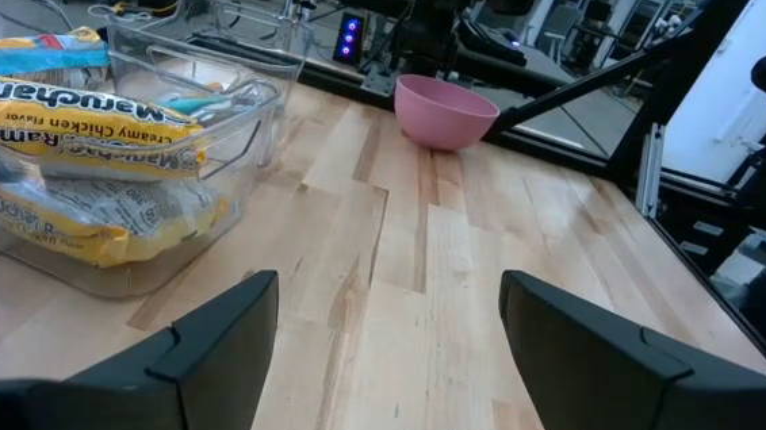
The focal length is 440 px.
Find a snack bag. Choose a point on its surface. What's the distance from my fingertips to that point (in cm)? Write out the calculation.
Where the fingertips would meet: pixel (393, 287), depth: about 11.0 cm
Snack bag: pixel (58, 125), depth: about 21.7 cm
Forward = object depth - fingertip depth = 21.7 - 11.0 = 10.7 cm
Right of the fingertips: about -15.7 cm
Down from the fingertips: about -6.2 cm
Distance = sqrt(forward^2 + right^2 + down^2) = sqrt(10.7^2 + (-15.7)^2 + (-6.2)^2) = 20.0 cm
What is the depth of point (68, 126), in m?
0.219
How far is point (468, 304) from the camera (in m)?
0.339
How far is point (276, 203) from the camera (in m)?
0.389
